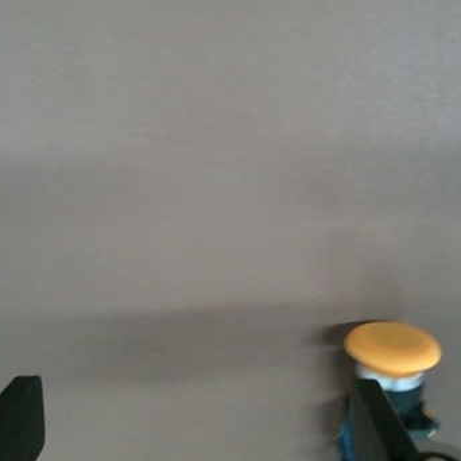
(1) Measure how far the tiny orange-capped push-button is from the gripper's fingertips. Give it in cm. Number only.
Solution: 9.9
